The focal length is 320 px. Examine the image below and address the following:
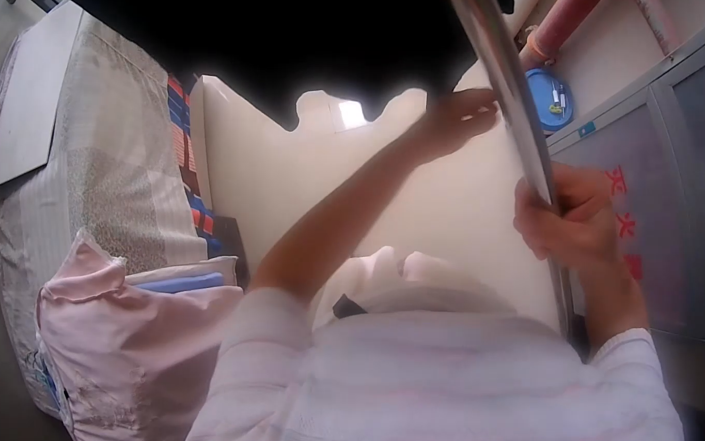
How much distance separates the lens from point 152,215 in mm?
669

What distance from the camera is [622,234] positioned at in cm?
65.4

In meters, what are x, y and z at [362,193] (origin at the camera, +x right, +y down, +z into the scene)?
(0.010, -0.029, 0.336)

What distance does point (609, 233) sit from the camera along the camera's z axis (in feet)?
0.550

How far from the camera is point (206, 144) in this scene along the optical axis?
1235 mm

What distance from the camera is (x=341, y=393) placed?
19.3cm

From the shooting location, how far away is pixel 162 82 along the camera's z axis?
856 mm

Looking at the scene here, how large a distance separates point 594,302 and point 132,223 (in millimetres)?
799

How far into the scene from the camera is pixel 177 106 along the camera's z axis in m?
0.963

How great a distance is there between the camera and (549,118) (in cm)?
93.4

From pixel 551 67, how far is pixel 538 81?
0.096 m

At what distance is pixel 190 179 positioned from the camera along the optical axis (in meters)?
0.962

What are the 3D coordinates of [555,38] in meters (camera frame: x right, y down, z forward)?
(0.698, -0.603, 0.792)

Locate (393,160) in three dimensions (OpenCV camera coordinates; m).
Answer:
(0.045, -0.065, 0.341)
